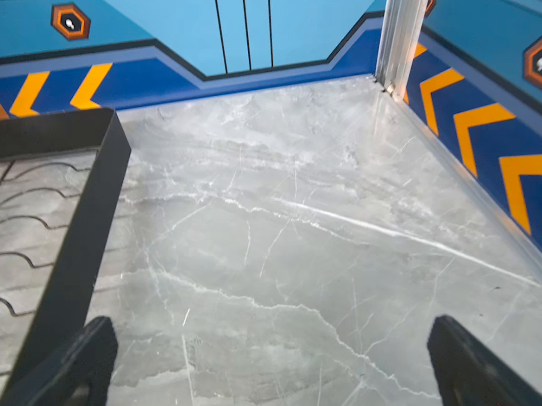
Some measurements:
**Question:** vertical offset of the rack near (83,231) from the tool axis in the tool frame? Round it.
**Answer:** down 6cm

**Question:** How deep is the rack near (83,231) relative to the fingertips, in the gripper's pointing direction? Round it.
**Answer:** 12cm

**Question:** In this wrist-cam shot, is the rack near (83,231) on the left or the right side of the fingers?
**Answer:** left

